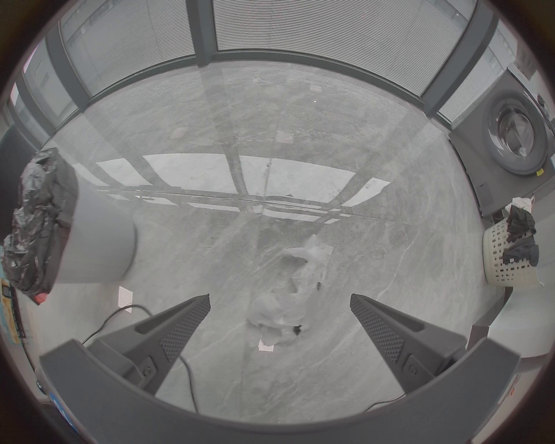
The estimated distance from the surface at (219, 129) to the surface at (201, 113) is 12.8 cm.
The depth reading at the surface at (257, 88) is 46.2 cm.
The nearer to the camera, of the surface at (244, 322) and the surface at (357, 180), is the surface at (244, 322).
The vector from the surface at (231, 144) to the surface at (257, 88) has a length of 33.7 cm.
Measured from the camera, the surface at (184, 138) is 36.2 cm away.
